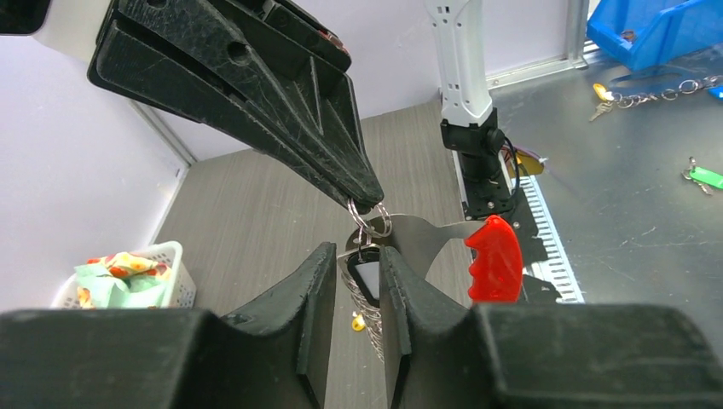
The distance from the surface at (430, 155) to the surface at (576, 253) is 0.333 metres.
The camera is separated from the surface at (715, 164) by 0.542 metres.
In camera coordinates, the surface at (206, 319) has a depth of 0.035 metres.
